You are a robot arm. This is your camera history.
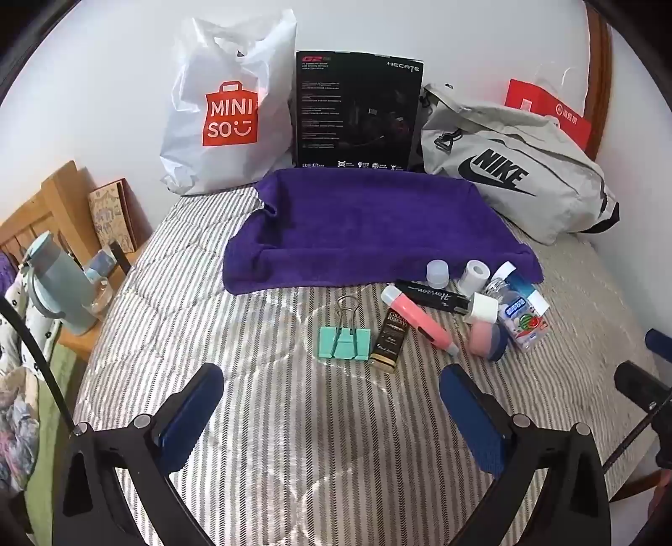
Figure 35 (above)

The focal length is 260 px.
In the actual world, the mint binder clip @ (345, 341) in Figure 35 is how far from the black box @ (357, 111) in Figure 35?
14.8 inches.
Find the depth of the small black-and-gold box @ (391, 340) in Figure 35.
8.4 inches.
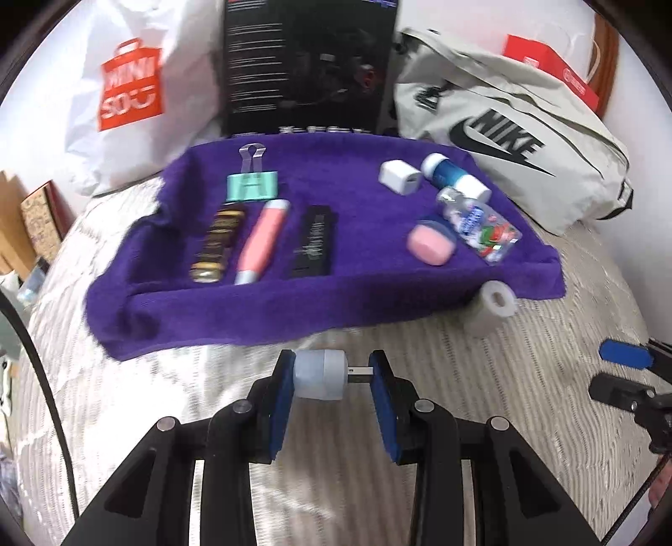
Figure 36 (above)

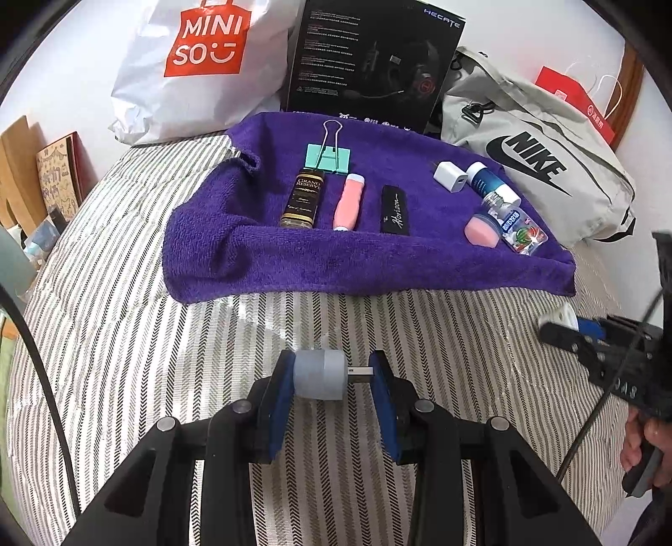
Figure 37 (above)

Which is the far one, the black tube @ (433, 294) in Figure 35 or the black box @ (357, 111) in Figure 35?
The black box.
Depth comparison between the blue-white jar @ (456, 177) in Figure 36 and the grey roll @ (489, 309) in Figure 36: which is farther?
The blue-white jar.
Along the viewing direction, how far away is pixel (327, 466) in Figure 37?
4.0 inches.
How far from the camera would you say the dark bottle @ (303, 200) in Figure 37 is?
7.2 inches.
